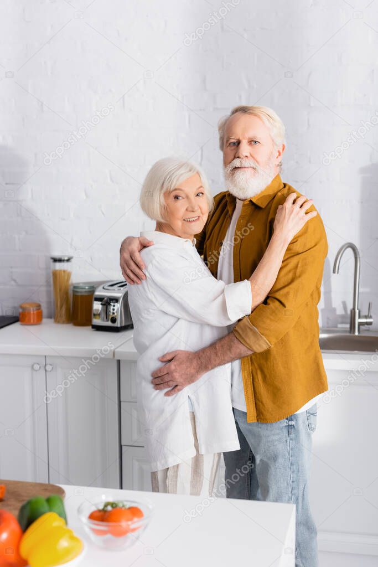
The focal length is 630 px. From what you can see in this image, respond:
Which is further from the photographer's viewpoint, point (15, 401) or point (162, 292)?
point (15, 401)

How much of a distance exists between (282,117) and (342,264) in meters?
0.64

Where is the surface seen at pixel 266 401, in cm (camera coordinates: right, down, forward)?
(21, 32, 171)

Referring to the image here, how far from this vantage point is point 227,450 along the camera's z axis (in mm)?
1656

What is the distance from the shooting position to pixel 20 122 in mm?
2754

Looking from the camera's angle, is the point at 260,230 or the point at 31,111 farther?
the point at 31,111

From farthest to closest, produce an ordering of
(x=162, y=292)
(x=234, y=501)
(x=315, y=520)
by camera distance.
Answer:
(x=315, y=520) → (x=162, y=292) → (x=234, y=501)

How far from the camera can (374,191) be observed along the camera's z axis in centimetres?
251

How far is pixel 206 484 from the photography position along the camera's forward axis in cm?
172

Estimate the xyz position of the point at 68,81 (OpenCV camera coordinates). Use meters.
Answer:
(-0.51, -0.86, 2.69)

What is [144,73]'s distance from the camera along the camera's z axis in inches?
104

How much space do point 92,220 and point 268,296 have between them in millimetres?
1287

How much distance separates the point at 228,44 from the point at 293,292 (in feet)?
4.37

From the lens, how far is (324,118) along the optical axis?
98.1 inches

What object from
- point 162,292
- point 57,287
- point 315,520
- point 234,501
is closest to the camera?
point 234,501

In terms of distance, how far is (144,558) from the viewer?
100cm

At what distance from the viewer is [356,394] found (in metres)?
2.17

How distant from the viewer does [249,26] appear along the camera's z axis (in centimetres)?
251

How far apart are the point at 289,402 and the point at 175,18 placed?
168 centimetres

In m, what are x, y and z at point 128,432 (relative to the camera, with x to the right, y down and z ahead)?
(-0.22, 0.54, 2.29)

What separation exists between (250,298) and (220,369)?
23 cm

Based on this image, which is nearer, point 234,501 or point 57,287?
point 234,501

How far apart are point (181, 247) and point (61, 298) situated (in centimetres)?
111
